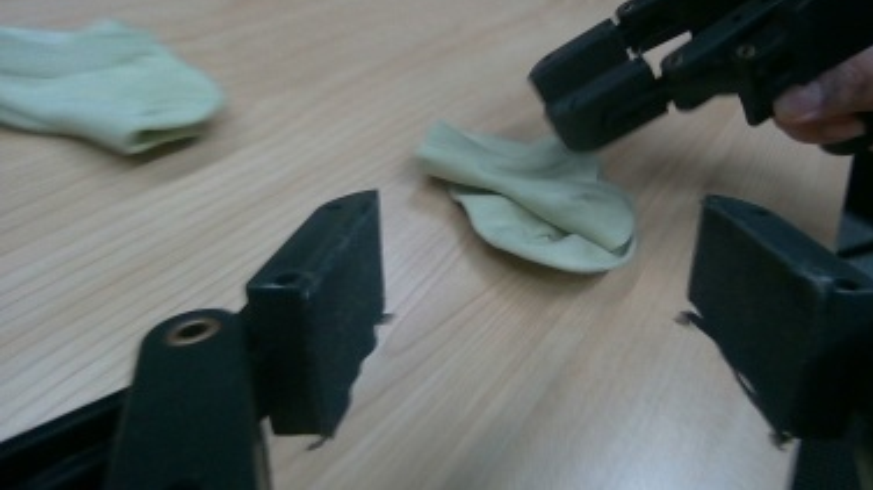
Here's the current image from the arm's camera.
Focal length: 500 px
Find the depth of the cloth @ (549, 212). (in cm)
I'd estimate 19.8 centimetres.
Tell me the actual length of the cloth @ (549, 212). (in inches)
It's 3.6 inches long.
